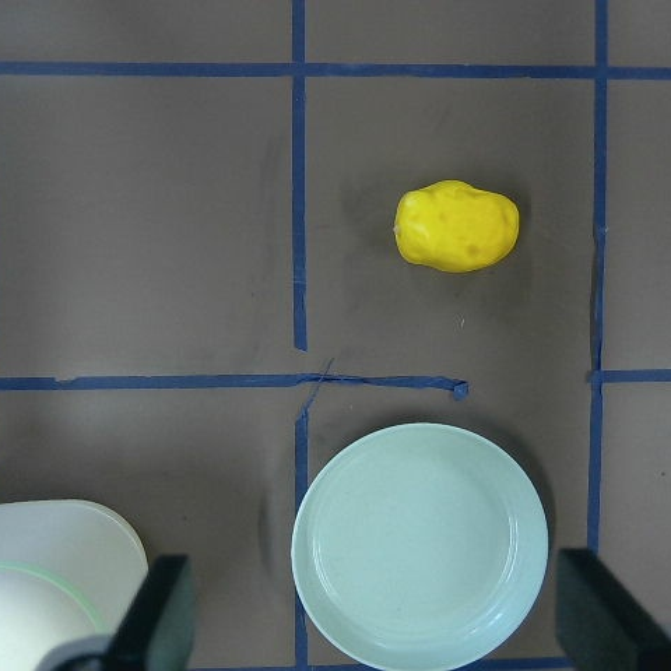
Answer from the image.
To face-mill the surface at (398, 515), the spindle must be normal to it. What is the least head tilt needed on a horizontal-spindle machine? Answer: 89 deg
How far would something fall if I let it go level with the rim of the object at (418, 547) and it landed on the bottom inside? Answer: 1.2 cm
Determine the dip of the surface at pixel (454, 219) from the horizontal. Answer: 5 deg
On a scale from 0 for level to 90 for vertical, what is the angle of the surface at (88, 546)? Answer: 85 deg
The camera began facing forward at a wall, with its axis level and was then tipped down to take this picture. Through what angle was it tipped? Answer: 84 deg
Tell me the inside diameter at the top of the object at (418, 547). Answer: 18.9 cm
